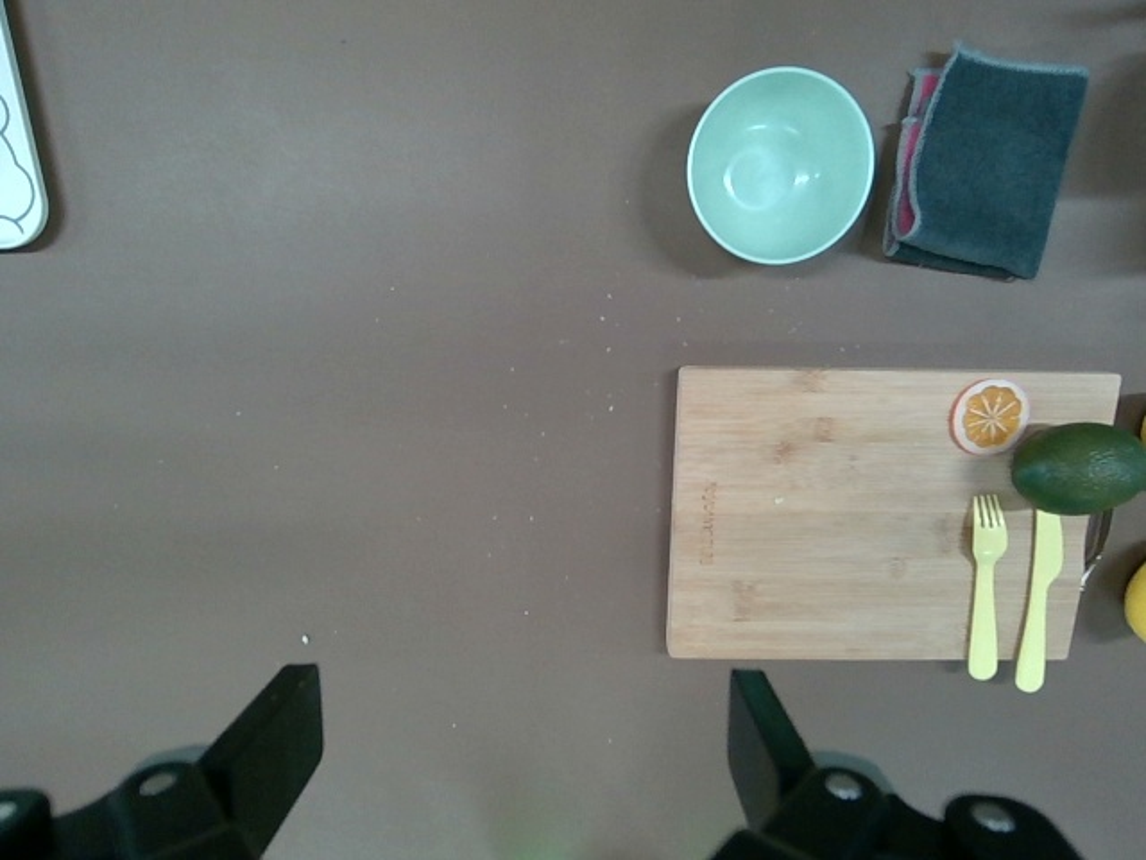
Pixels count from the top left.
<question>For grasp planning: is the width of the orange slice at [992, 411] more than 12 cm? Yes or no?</question>
<answer>no</answer>
<question>what's the camera-frame offset from the orange slice at [992, 411] to the yellow knife at [1048, 527] (left/right, up/down, forward/back)? (in cm)</question>
<answer>right: 5.7 cm / down: 8.9 cm / forward: 2.2 cm</answer>
